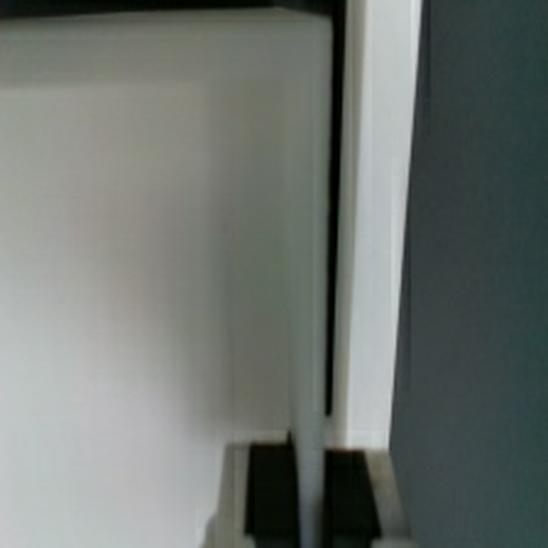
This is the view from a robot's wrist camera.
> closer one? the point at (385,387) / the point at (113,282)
The nearer one is the point at (113,282).
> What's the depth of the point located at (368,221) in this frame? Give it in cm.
15.9 centimeters from the camera.
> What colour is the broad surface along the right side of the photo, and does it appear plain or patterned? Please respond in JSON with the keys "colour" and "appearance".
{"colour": "dark grey", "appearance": "plain"}
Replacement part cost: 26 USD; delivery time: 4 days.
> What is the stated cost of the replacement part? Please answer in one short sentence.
The stated cost of the replacement part is 26 USD.
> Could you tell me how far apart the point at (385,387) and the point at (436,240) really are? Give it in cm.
They're about 5.0 centimeters apart.
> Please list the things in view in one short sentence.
The photo shows a large white panel, a narrow white vertical strip, a dark grey surface and a gripper with black pads.
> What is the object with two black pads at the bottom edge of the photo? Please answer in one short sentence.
It is the gripper on which the camera is mounted.
